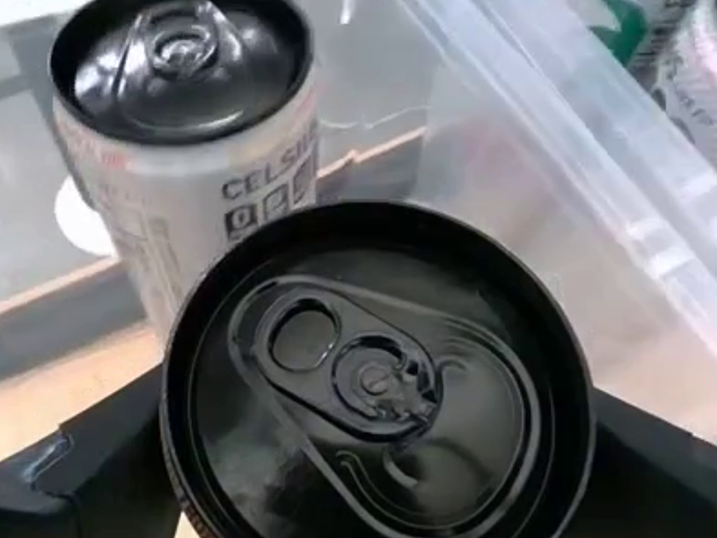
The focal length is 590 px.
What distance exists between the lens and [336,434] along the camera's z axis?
0.242 ft

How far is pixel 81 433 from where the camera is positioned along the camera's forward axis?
0.07 meters

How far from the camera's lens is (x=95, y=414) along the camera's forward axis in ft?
0.25

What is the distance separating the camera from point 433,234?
3.37 inches

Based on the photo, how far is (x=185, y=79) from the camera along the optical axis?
0.10m

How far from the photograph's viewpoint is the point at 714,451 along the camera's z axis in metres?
0.07

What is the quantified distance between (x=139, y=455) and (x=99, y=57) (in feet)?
0.24

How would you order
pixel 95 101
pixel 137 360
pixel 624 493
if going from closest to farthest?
pixel 624 493 → pixel 95 101 → pixel 137 360

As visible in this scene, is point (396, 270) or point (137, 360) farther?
point (137, 360)

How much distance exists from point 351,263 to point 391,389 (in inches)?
0.77

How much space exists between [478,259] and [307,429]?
33 mm

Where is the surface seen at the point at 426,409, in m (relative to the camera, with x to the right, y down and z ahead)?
(0.008, 0.018, 0.075)

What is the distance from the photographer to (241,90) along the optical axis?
10.2 centimetres

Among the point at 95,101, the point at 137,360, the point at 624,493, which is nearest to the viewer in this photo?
the point at 624,493

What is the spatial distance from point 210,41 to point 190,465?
0.07 m

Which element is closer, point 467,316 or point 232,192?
point 467,316

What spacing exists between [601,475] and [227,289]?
0.178ft

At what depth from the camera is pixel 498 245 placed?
8.3 centimetres

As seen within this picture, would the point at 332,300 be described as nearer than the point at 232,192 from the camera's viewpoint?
Yes

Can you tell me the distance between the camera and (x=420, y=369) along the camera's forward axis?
3.00 inches

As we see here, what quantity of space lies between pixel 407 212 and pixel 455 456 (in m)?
0.03

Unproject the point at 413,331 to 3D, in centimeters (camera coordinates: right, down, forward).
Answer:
(0.7, 0.8, 8.1)

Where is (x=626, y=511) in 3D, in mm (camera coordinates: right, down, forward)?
(32, 29, 74)
